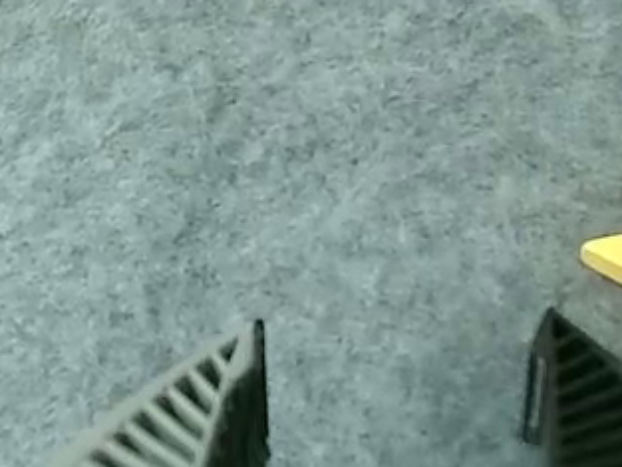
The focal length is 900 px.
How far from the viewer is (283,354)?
199 mm

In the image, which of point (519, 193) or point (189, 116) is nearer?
point (519, 193)

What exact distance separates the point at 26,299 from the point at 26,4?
0.104 meters

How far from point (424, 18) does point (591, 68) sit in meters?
0.047

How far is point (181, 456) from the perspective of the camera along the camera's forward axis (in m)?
0.102

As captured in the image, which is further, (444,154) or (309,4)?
(309,4)

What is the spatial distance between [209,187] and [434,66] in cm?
6.5

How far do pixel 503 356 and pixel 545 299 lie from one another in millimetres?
15

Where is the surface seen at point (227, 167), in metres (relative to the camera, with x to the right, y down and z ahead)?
(-0.021, -0.017, 0.229)

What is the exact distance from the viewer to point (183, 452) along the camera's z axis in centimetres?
10.3

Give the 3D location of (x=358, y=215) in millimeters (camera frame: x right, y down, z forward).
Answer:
(11, -4, 211)

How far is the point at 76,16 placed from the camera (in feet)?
0.896

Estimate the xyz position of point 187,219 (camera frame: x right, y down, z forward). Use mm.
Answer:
(-31, -4, 225)

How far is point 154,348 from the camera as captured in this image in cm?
21.1

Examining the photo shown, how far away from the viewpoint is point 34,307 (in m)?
0.226

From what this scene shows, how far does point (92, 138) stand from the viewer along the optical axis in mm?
247

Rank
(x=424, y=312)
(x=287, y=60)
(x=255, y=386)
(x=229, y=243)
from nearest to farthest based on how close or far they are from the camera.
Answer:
(x=255, y=386) < (x=424, y=312) < (x=229, y=243) < (x=287, y=60)

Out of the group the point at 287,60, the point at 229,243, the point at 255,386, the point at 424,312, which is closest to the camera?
the point at 255,386

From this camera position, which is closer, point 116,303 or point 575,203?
point 575,203

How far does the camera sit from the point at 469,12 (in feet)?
0.757

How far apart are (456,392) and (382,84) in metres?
0.084

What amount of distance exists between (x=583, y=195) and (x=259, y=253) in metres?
0.076

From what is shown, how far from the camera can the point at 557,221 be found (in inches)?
7.67
